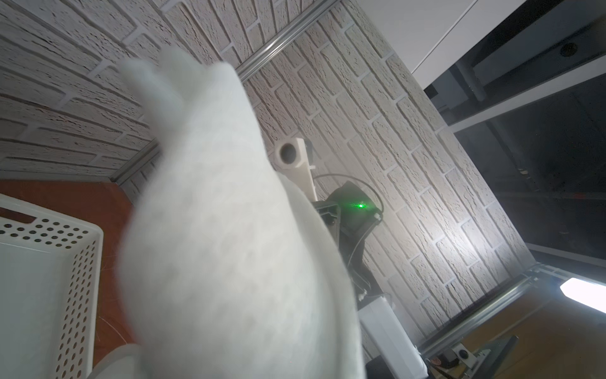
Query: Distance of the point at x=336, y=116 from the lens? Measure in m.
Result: It's 0.668 m away.
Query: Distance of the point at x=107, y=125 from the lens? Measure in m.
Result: It's 0.526 m away.
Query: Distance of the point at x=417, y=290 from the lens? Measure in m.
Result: It's 0.679 m away.
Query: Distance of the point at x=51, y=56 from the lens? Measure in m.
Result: It's 0.353 m away.
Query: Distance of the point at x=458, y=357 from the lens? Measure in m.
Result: It's 0.652 m away.
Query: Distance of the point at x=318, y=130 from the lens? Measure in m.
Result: It's 0.674 m away.
